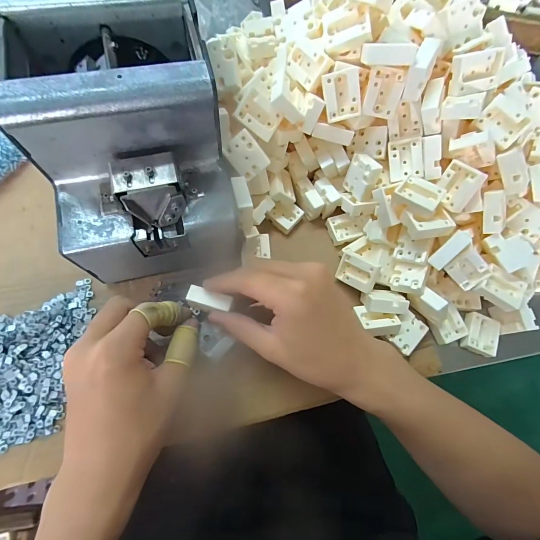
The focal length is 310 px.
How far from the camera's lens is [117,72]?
0.18m

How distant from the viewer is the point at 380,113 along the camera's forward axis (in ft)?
0.84

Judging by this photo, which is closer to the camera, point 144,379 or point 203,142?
point 144,379

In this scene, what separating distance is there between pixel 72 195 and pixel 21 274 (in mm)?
118

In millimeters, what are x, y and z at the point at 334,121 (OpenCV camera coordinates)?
(54, -125, 258)

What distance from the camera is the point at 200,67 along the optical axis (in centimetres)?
18.8

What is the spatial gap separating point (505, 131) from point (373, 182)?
0.11 m

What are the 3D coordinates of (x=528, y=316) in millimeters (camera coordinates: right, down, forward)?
(235, 42, 279)

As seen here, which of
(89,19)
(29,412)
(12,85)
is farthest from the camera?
(29,412)

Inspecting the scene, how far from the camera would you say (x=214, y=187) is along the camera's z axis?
238 millimetres

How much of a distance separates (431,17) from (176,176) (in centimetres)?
22.6

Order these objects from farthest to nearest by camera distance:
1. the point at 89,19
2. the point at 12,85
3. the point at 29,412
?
1. the point at 29,412
2. the point at 89,19
3. the point at 12,85

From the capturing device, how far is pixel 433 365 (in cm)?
28.8

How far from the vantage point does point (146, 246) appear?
9.13 inches

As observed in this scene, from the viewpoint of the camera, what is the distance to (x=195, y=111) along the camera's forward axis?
196 mm

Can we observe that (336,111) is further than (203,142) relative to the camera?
Yes

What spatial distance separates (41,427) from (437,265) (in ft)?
1.13

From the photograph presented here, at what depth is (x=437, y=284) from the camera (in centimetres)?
29.4

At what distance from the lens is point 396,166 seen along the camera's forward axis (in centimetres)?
27.9

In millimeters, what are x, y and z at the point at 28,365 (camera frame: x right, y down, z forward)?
(-193, 76, 246)

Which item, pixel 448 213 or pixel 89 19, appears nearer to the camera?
pixel 89 19

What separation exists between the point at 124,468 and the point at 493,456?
0.25 meters
